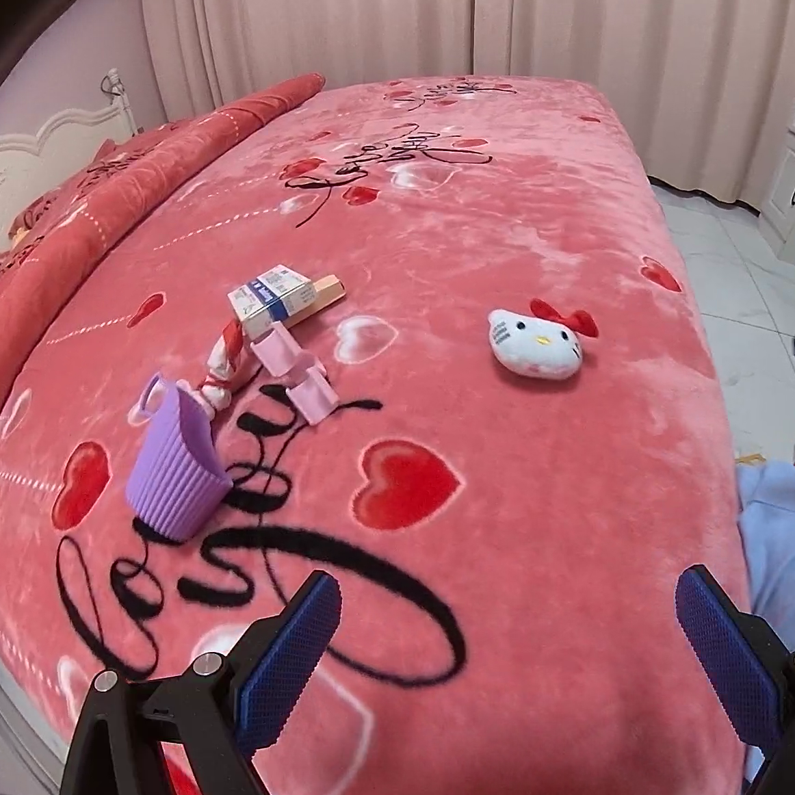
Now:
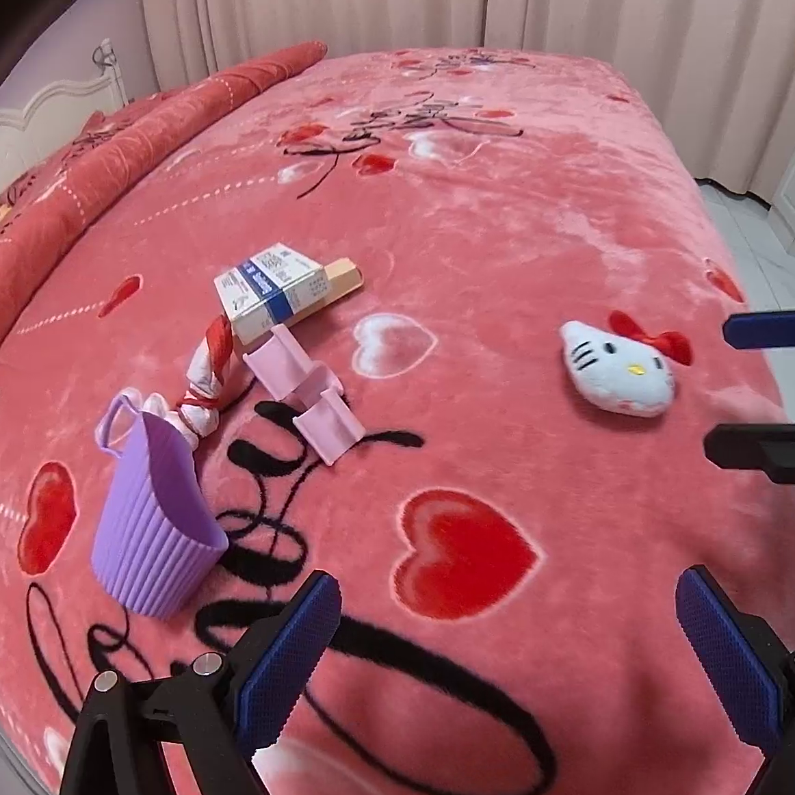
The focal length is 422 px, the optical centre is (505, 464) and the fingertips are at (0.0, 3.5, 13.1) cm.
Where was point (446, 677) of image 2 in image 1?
[384, 575]
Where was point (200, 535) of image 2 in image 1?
[215, 472]
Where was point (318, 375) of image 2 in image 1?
[307, 360]
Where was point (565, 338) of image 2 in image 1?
[490, 322]
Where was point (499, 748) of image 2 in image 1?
[420, 633]
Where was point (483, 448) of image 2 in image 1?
[426, 407]
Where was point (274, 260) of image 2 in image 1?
[276, 277]
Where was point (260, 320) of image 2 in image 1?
[263, 320]
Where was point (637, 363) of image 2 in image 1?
[543, 336]
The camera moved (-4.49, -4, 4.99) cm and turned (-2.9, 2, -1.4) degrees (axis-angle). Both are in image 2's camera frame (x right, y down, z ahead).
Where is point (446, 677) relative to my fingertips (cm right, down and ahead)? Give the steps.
Same point in image 1: (384, 575)
Lens distortion: too large to triangulate
Depth by eye ≈ 14.7 cm
Right of the camera ≈ -2.3 cm
Down from the camera ≈ 8.2 cm
From the fingertips = (right, down, depth) - fingertips = (-2.3, 8.2, 14.7) - (0.0, 3.5, 13.1) = (-2.3, 4.7, 1.6) cm
Between the fingers? no
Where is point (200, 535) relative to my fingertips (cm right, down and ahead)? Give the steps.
Same point in image 1: (215, 472)
Lens distortion: too large to triangulate
Depth by eye ≈ 14.1 cm
Right of the camera ≈ -12.8 cm
Down from the camera ≈ 3.0 cm
From the fingertips = (right, down, depth) - fingertips = (-12.8, 3.0, 14.1) - (0.0, 3.5, 13.1) = (-12.8, -0.5, 1.0) cm
Between the fingers? no
